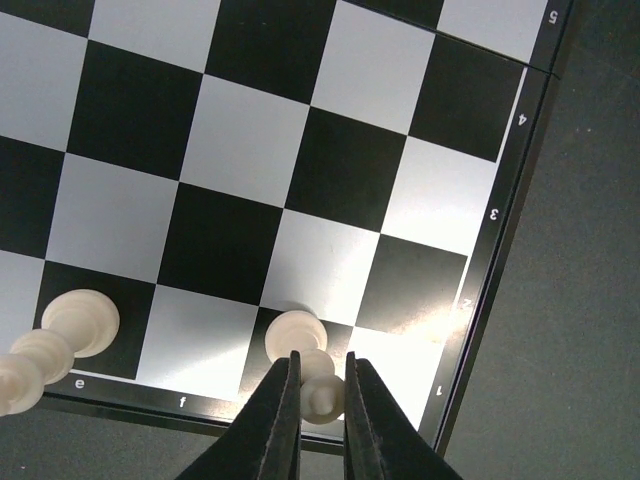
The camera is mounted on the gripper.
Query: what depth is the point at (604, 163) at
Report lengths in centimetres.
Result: about 14.9 centimetres
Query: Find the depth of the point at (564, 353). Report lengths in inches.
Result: about 6.2 inches
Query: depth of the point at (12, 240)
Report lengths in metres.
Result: about 0.110 metres
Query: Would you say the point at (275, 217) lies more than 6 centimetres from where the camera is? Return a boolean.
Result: true
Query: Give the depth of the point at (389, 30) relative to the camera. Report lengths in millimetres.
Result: about 116 millimetres
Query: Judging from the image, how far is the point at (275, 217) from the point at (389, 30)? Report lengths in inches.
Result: about 2.6 inches
